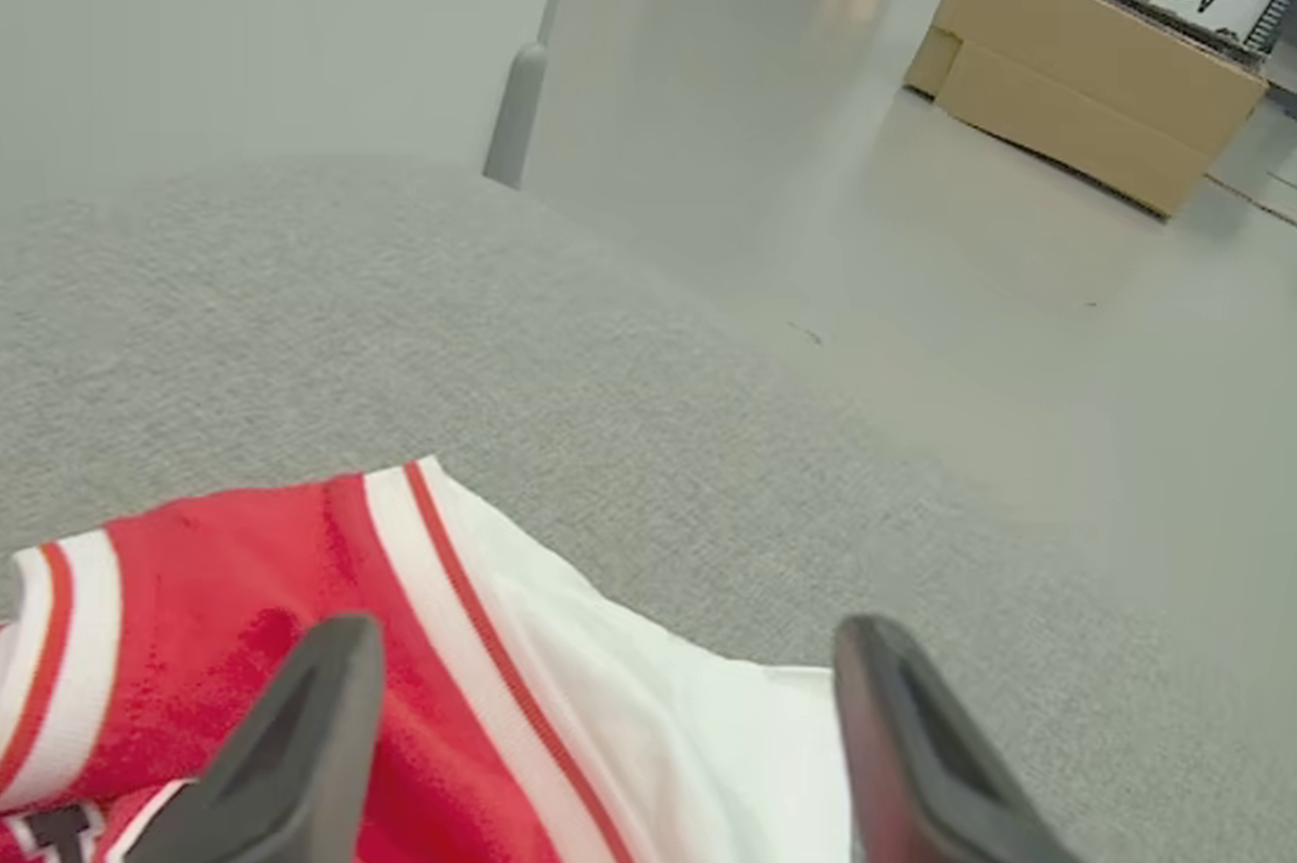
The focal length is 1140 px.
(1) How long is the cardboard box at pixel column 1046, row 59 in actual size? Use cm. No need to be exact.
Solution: 61
